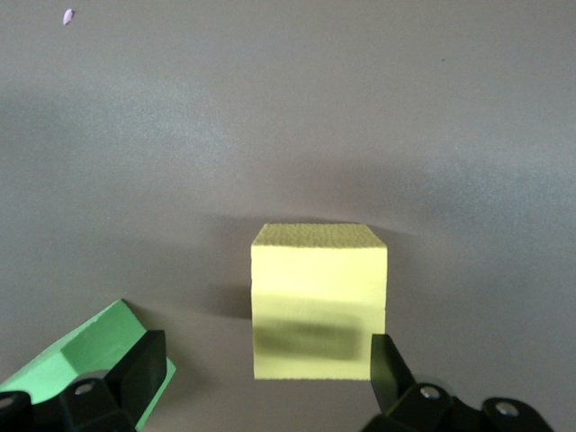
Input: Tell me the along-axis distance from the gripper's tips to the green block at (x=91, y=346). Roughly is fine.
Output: 19 mm.
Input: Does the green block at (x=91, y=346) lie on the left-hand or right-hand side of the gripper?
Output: Left.
